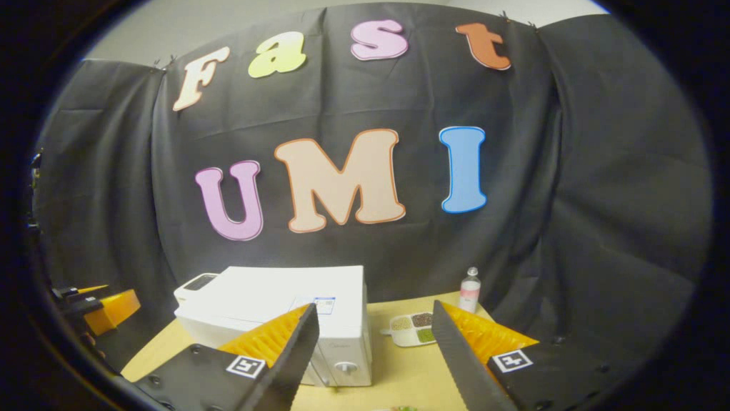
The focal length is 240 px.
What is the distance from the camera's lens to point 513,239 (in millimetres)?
730

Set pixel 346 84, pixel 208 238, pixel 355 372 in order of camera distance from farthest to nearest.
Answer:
pixel 208 238, pixel 346 84, pixel 355 372

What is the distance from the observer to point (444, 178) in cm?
66.7

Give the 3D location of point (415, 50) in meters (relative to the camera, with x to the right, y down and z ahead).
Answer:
(0.158, -0.569, 0.570)

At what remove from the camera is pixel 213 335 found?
1.098 feet

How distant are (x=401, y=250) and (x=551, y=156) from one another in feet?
2.286

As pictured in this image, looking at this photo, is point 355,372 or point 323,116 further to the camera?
point 323,116

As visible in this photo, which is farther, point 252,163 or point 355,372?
point 252,163

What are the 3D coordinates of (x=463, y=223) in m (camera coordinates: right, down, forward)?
(0.323, 0.065, 0.710)

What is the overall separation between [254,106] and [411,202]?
24.20 inches

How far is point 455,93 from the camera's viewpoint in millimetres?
600

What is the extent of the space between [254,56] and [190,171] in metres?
0.531

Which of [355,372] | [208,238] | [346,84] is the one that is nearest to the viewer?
[355,372]

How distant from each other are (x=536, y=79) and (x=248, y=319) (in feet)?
3.874

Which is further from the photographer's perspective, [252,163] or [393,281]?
[393,281]

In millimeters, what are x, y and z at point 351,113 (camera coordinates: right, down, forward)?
(-39, -303, 621)

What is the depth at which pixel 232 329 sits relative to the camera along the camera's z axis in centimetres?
32.7

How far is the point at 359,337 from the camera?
1.067 feet

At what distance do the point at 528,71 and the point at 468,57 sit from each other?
259 millimetres

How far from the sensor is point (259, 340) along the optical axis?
9.0cm

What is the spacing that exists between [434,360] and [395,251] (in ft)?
1.336

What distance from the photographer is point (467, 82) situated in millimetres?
589

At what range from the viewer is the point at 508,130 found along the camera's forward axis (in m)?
0.627
